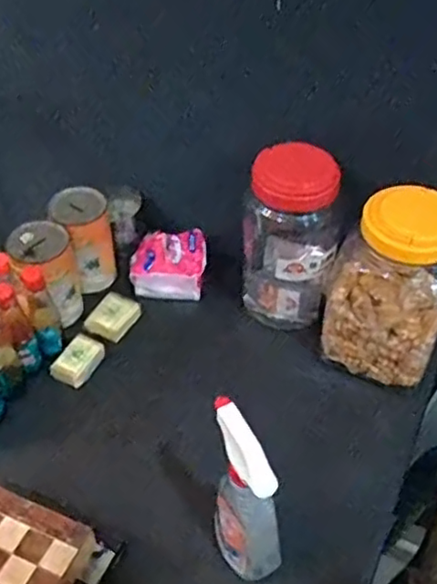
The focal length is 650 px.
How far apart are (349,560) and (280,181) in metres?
0.602

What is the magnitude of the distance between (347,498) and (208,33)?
2.344 ft

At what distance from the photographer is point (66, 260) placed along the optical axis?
0.914 meters

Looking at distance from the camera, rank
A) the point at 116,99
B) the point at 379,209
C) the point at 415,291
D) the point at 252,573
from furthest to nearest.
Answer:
the point at 116,99 → the point at 415,291 → the point at 379,209 → the point at 252,573

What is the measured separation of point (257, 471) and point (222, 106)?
51.0cm

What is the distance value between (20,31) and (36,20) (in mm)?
49

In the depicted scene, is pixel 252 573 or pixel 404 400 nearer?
pixel 252 573

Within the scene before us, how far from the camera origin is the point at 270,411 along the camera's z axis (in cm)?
105.5

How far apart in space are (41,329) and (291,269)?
343mm

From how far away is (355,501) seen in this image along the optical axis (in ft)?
3.354

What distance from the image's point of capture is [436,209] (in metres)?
0.775

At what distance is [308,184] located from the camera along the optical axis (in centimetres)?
80.6

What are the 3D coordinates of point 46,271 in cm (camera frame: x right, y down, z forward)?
(-22.4, -2.6, 86.1)

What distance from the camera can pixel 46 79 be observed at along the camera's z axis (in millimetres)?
1086

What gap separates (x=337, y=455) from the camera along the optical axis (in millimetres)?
1028

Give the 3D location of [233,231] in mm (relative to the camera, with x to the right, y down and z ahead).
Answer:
(24, -95, 1029)

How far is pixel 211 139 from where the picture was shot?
3.088 ft

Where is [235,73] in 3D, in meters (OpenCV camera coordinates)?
(0.022, -0.271, 0.825)

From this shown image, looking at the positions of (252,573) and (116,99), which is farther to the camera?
(116,99)

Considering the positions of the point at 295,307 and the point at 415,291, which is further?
the point at 295,307

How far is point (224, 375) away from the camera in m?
1.056

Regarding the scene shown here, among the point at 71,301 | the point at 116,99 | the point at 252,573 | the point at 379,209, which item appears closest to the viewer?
the point at 252,573

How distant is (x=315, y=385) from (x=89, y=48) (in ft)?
2.016
